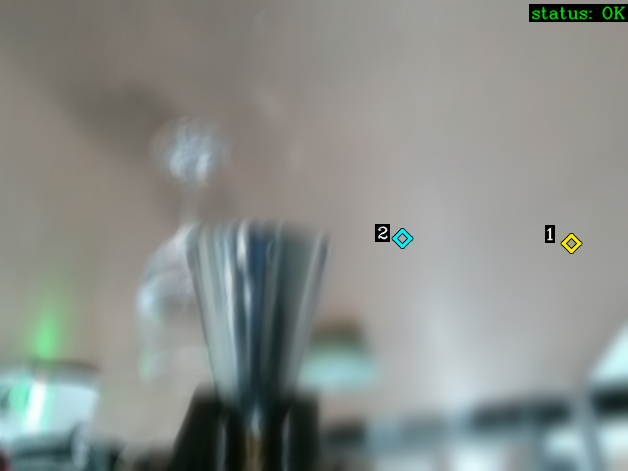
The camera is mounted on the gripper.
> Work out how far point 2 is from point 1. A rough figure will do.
23 centimetres
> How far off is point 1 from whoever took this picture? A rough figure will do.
74 centimetres
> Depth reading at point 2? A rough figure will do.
69 centimetres
